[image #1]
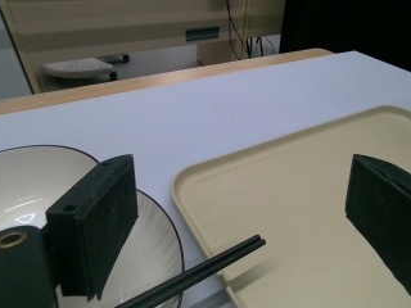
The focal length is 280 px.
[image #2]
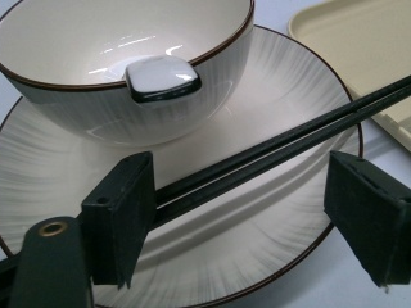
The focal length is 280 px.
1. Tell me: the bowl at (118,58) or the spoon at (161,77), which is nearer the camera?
the spoon
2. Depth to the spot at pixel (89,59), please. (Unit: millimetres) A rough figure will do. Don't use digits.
one hundred fifty-seven millimetres
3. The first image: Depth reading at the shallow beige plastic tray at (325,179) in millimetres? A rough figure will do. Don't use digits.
two hundred ninety-five millimetres
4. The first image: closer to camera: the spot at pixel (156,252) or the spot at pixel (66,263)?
the spot at pixel (66,263)
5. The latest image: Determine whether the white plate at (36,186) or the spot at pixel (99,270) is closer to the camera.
the spot at pixel (99,270)
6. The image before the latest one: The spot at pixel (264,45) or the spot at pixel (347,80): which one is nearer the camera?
the spot at pixel (347,80)
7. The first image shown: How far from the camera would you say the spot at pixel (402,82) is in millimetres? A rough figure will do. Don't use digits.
five hundred eleven millimetres
